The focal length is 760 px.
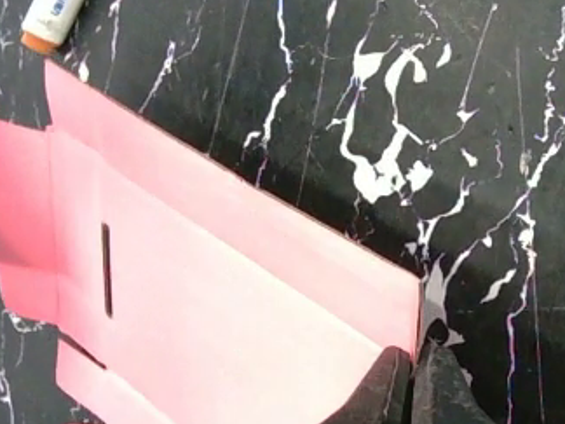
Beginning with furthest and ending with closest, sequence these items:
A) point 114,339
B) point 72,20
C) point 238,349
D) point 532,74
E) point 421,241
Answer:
point 72,20, point 114,339, point 238,349, point 421,241, point 532,74

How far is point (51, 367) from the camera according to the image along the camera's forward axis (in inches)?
12.13

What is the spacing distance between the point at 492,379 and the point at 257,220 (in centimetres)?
7.1

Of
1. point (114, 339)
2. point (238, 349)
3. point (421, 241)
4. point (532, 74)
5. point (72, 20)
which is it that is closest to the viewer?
point (532, 74)

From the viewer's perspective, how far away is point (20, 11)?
316 mm

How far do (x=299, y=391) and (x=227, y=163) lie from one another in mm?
76

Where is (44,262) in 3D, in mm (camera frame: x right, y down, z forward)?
(-80, 18, 284)

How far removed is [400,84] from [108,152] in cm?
9.3

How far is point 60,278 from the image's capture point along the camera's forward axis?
0.28 meters

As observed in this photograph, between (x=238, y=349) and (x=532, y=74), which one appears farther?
(x=238, y=349)

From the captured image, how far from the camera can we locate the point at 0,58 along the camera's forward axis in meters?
0.33

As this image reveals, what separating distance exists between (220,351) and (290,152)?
0.199 ft

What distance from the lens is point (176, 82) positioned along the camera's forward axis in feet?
0.84

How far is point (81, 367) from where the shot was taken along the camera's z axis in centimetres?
28.7

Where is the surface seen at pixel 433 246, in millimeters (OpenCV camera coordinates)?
(38, 9, 190)

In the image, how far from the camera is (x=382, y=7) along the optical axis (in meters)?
0.20

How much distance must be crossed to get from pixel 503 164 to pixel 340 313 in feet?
0.17

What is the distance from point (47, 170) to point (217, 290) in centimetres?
8.6

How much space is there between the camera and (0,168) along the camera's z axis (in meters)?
0.27

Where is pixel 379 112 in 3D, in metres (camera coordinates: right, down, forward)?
(0.026, -0.026, 0.202)

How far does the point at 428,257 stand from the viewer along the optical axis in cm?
19.2

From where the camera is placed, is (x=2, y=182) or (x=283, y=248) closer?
(x=283, y=248)

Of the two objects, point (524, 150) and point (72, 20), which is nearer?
point (524, 150)
